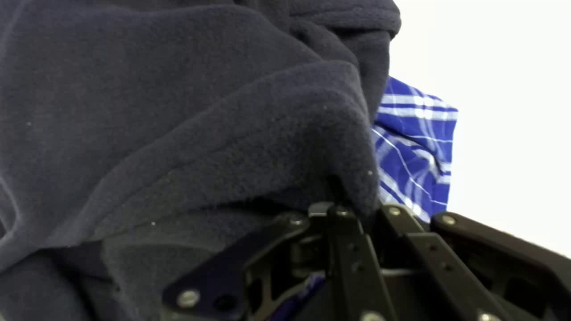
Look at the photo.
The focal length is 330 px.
Question: What's the difference between how far the spot at pixel column 489, row 110 is and how far the spot at pixel column 313, row 67 is from the camera?
A) 16.7 inches
B) 9.8 inches
C) 5.7 inches
Answer: B)

Question: What's the difference between how far the spot at pixel column 439, row 36 is and how far the spot at pixel column 519, row 274 is from the camera?
A) 5.0 inches
B) 10.0 inches
Answer: B)

Question: What's the difference between how far the spot at pixel column 434, row 130 is and how far the spot at pixel column 382, row 281 is from the camera?
A) 2.0 inches
B) 9.0 inches
C) 4.2 inches
D) 19.3 inches
Answer: B)

Question: The spot at pixel column 254, row 264 — depth?
A) 3.8 inches
B) 2.0 inches
Answer: A)

Question: Based on this photo, what's the distance between the spot at pixel column 489, row 110 and the spot at pixel column 519, row 274?
A) 13.7 inches
B) 20.6 inches
Answer: A)

